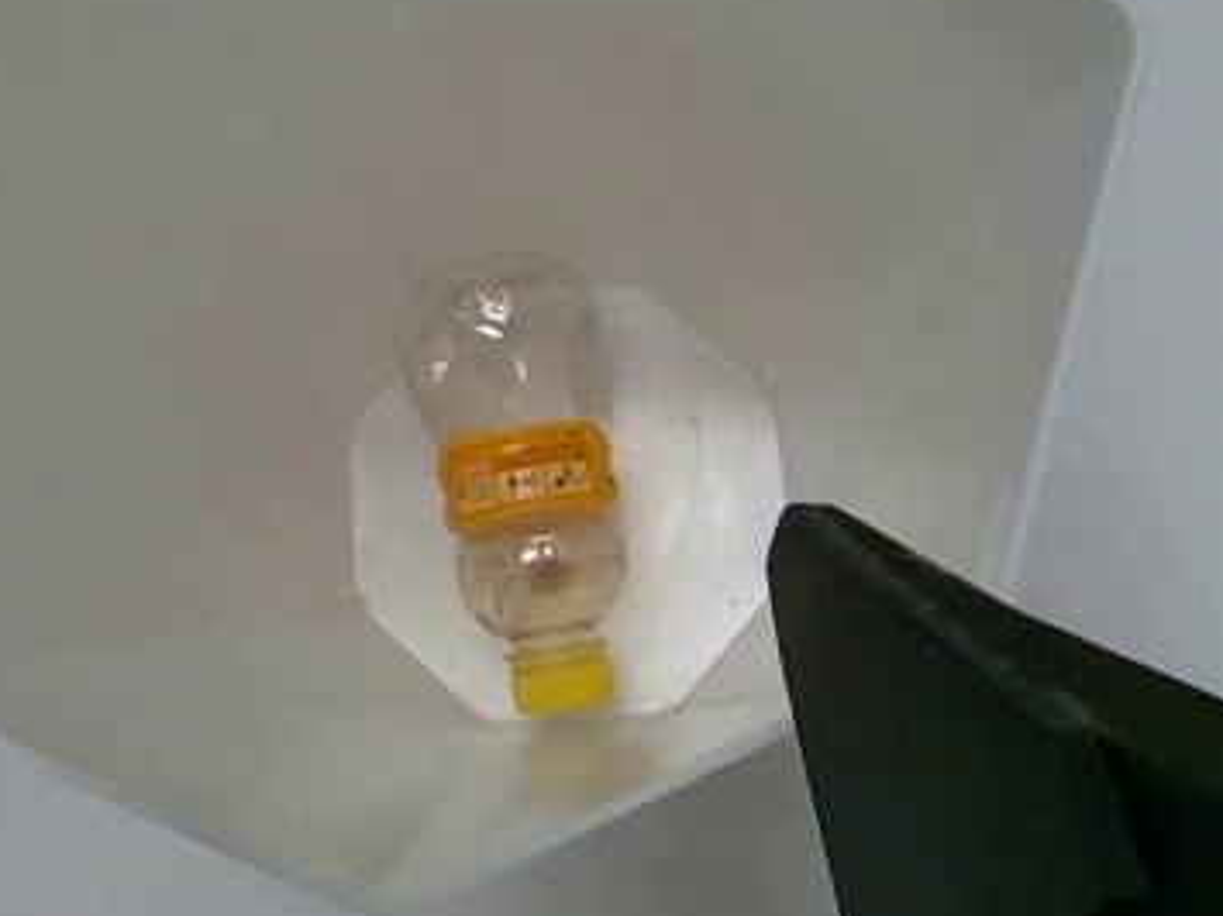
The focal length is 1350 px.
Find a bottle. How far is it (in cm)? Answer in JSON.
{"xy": [501, 352], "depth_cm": 49.6}
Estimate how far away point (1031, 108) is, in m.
0.23
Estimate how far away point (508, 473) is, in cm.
43.8
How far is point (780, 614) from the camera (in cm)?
14.6
